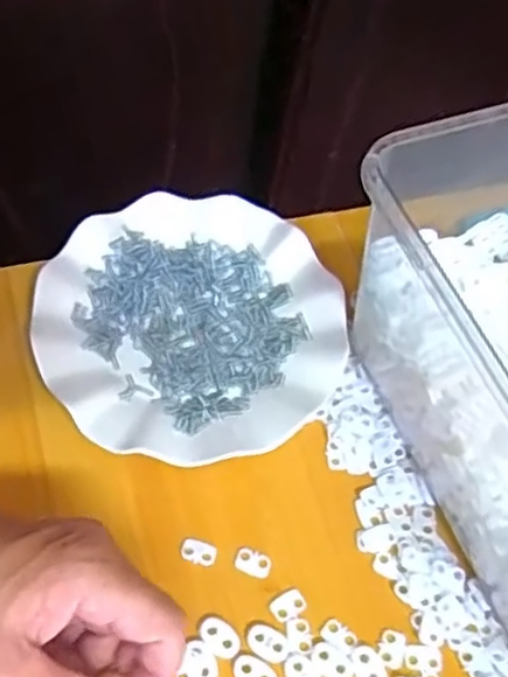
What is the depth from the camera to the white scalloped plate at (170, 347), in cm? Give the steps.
Edges: (30, 330), (348, 330)
Physical size parallel to the image plane ≈ 19.4 cm
Apparent size = 348 - 30 = 318 px
Focal length ≈ 770 px
Depth = focal length × physical size / apparent size = 770 × 19.4 / 318 = 47.0 cm
